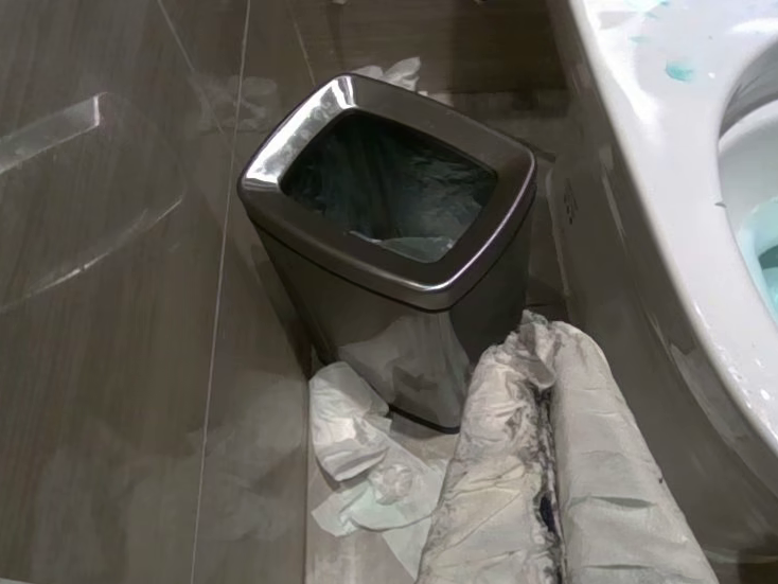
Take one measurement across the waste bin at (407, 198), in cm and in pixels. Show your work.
Physical size: about 29.4 cm
Edge pixels: (319, 354), (457, 112)
Size in the image = sqrt((457 - 319)^2 + (354 - 112)^2) = 279 px
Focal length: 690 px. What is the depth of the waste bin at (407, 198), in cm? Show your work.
Distance from the camera = focal length * physical size / size in the image = 690 * 29.4 / 279 = 72.7 cm
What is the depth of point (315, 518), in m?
0.731
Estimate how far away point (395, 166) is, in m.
0.674
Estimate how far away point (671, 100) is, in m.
0.456
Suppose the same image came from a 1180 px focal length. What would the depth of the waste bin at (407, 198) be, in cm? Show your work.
Distance from the camera = focal length * physical size / size in the image = 1180 * 29.4 / 279 = 124.3 cm
